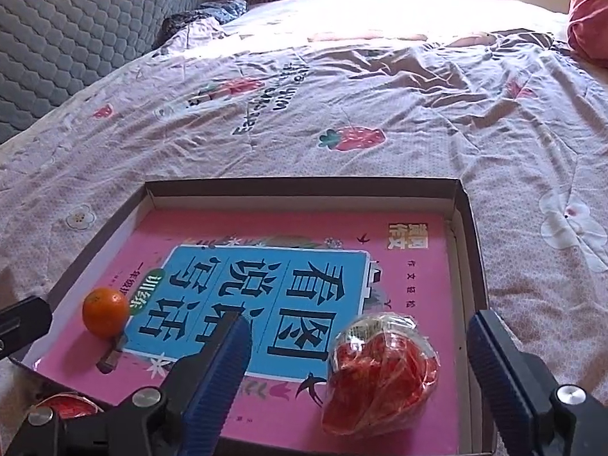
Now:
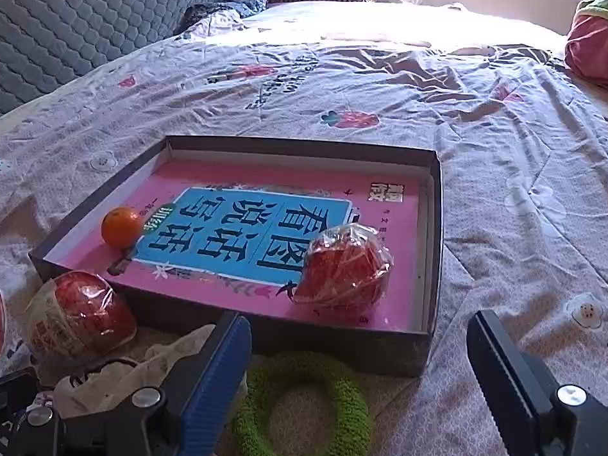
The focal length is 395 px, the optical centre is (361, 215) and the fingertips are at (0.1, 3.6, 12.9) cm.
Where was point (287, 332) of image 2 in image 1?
out of view
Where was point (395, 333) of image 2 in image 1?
out of view
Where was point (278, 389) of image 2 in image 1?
out of view
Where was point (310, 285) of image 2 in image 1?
[342, 412]
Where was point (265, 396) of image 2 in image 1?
out of view
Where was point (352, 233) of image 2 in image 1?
[386, 334]
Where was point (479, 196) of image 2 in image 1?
[512, 228]
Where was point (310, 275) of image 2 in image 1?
[340, 398]
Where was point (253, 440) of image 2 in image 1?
out of view
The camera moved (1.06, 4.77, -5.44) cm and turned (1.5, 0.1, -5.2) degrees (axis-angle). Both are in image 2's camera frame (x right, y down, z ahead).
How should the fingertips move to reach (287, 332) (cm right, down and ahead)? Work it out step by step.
Same point in image 1: out of view, so can't triangulate
Depth ≈ 19.8 cm
Right of the camera ≈ -3.9 cm
Down from the camera ≈ 6.1 cm
From the fingertips = (right, down, depth) − fingertips = (-3.9, 6.1, 19.8) − (0.1, 3.6, 12.9) = (-4.0, 2.5, 6.9) cm
Would the fingertips close on that exact spot? no
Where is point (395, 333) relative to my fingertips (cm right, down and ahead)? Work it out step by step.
Same point in image 1: out of view, so can't triangulate
Depth ≈ 18.8 cm
Right of the camera ≈ 1.7 cm
Down from the camera ≈ 5.8 cm
From the fingertips = (right, down, depth) − fingertips = (1.7, 5.8, 18.8) − (0.1, 3.6, 12.9) = (1.6, 2.2, 5.9) cm
Would the fingertips close on that exact spot? no
